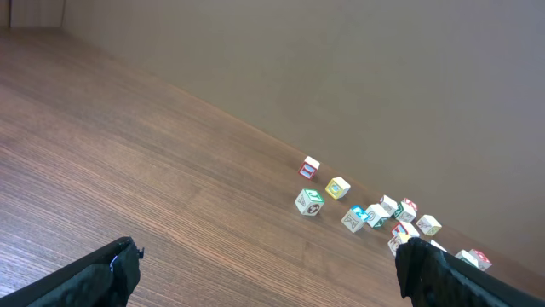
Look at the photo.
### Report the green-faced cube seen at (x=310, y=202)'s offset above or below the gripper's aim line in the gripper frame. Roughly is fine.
down by 18 cm

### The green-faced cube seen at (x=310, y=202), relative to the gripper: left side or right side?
right

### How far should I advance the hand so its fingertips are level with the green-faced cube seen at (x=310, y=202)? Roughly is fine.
28 cm

